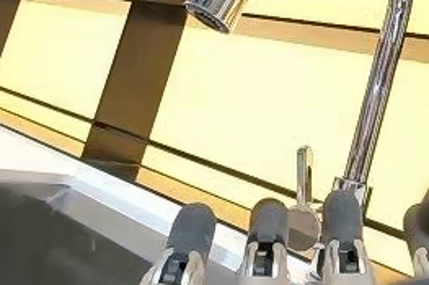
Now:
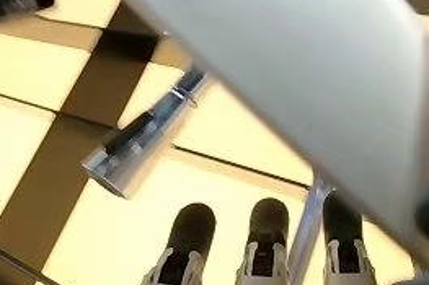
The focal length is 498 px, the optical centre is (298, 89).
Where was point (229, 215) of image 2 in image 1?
[306, 74]
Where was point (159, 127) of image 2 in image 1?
out of view
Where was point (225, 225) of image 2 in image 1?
[304, 83]
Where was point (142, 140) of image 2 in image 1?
out of view
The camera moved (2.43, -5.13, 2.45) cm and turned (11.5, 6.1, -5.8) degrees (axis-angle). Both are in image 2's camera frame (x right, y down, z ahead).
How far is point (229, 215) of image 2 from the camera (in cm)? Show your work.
Match in image 1: (306, 74)
Lens distortion: small
Corrected for the turn = (306, 74) rotated by (-11.5, -6.1, 5.8) degrees = (249, 173)
Disparity in y = 173 - 215 = -42 px
Pixels from centre = 173 - 89 = 84 px
Depth = (focal length * move down - pixels from centre * move ahead) / disparity = (498 * (-5.13) - 84 * 2.45) / (-42) = (-2554.74 - 205.8) / (-42) = -2760.54 / (-42) = 65.7 cm
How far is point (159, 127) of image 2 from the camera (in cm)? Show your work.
Match in image 1: out of view, so can't triangulate
Depth by eye ≈ 35.1 cm
